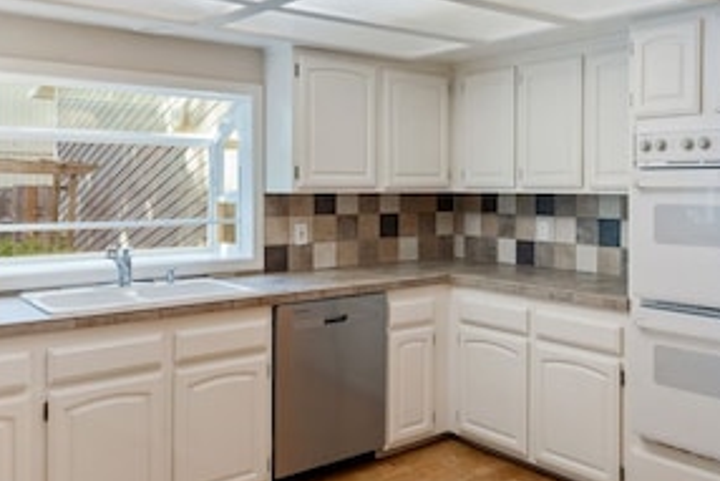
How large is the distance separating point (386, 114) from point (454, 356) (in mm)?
1322

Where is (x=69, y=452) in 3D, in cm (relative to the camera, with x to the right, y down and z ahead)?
(-99, 72, 277)

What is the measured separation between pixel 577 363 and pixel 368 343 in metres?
0.97

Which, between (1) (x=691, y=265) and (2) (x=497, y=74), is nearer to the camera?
(1) (x=691, y=265)

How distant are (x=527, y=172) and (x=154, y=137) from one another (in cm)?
185

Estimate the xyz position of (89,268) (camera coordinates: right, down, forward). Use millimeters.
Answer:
(-1170, 105, 3429)

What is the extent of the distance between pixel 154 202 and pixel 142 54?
28.4 inches

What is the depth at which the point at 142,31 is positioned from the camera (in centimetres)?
337

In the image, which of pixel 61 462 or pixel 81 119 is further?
pixel 81 119

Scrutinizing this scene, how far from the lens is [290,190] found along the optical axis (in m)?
3.64

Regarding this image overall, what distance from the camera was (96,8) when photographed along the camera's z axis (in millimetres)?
2961

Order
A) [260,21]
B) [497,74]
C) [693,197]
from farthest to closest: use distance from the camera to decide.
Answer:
[497,74] → [260,21] → [693,197]

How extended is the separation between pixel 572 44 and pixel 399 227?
1520 millimetres

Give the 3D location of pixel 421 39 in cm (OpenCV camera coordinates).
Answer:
(31, -97, 340)

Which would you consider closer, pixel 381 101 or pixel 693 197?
pixel 693 197

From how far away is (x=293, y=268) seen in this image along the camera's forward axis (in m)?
3.93

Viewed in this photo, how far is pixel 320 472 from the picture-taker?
11.5 ft

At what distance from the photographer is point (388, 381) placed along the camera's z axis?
3575 millimetres

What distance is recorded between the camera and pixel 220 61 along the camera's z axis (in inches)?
144

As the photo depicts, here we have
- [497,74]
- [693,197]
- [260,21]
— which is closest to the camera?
[693,197]

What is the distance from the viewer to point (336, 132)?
3723 mm

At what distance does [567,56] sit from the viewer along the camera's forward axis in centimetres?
342

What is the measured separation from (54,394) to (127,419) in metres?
0.28
